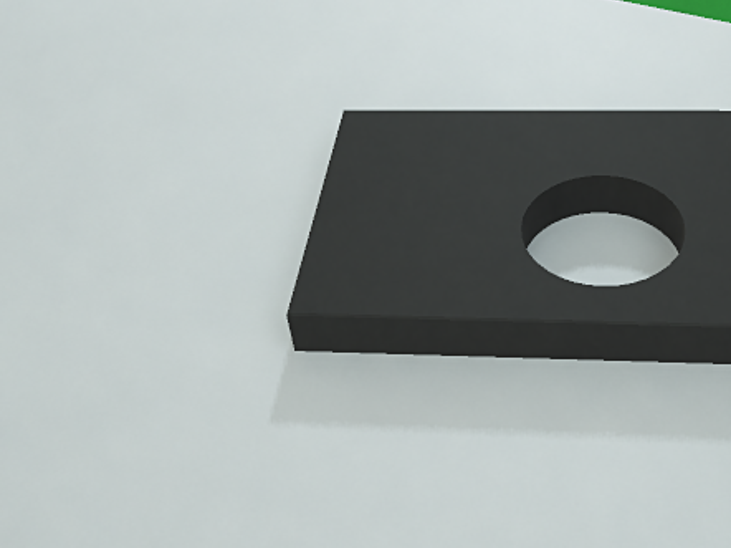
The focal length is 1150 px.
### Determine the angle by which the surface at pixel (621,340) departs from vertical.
~0°

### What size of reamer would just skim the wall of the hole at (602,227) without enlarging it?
~4 cm

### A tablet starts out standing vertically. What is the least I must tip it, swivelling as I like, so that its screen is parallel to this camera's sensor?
~44°

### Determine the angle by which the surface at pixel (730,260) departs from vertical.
~90°

